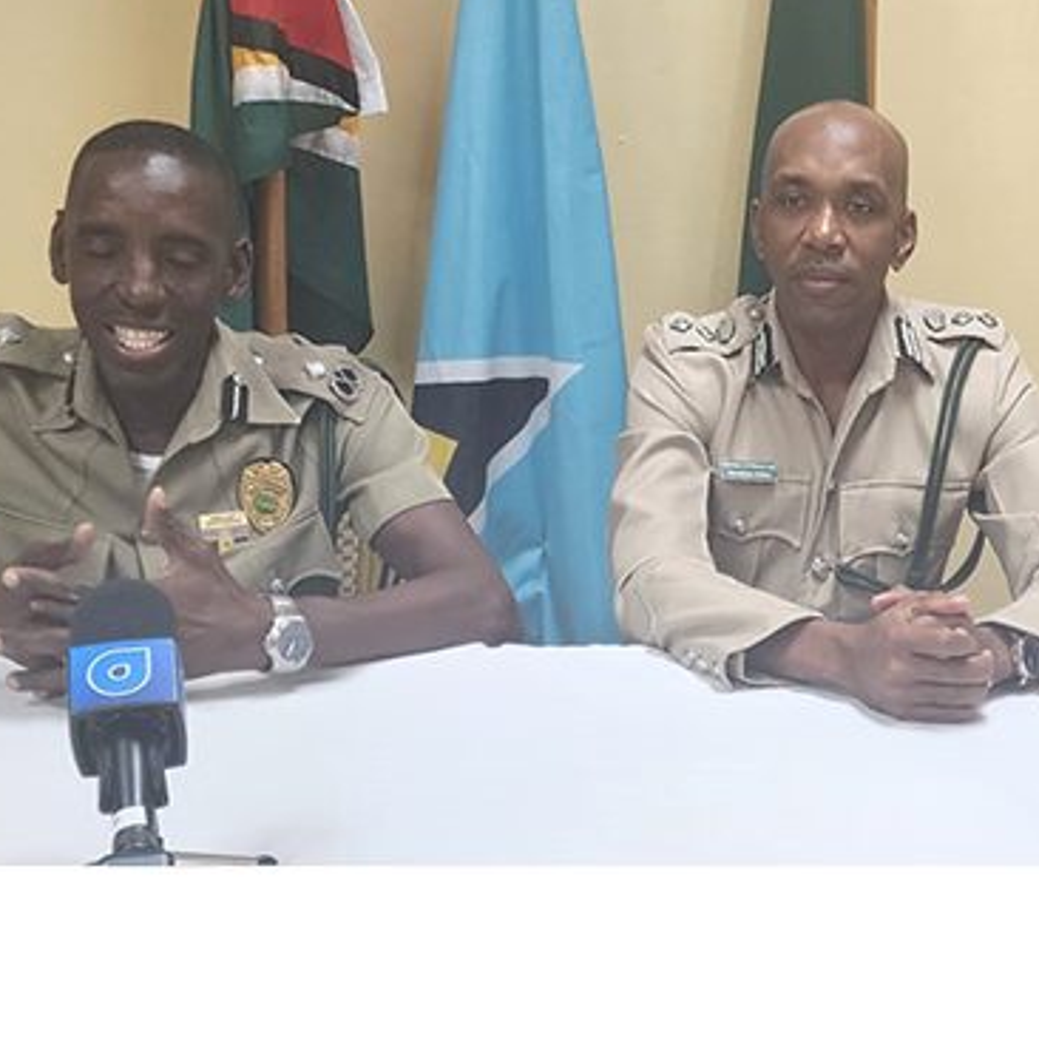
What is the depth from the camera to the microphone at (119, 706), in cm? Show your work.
Edge pixels: (117, 578), (135, 864)
True size across the line of sight ≈ 18.0 cm
Apparent size = √((135 - 117)² + (864 - 578)²) = 287 px
Focal length ≈ 1730 px
Distance = focal length × true size / apparent size = 1730 × 18.0 / 287 = 108.5 cm
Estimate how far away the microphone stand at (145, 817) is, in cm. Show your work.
Edge pixels: (90, 864), (277, 864)
True size across the line of sight ≈ 11.9 cm
Apparent size = 277 - 90 = 187 px
Distance = focal length × true size / apparent size = 1730 × 11.9 / 187 = 110.1 cm
